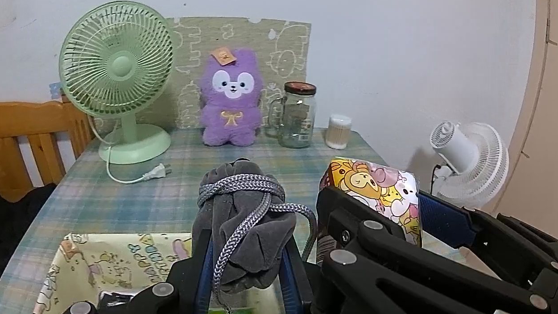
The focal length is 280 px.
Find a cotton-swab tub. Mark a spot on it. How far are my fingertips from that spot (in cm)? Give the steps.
Where the fingertips would meet: at (243, 239), depth ≈ 13.1 cm
Cotton-swab tub: at (338, 132), depth ≈ 61.5 cm
Forward = object depth - fingertip depth = 61.5 - 13.1 = 48.4 cm
Right of the fingertips ≈ 22.2 cm
Down from the fingertips ≈ -11.7 cm
Total distance = √(forward² + right² + down²) = √(48.4² + 22.2² + (-11.7)²) = 54.5 cm
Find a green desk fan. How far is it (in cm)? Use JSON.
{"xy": [117, 78], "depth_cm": 41.0}
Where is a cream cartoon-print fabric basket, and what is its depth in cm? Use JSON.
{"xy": [85, 270], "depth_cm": 23.8}
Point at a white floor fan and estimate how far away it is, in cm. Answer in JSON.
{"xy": [469, 163], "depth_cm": 60.7}
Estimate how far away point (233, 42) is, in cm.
60.5
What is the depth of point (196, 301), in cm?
7.0
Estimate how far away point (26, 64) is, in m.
0.537
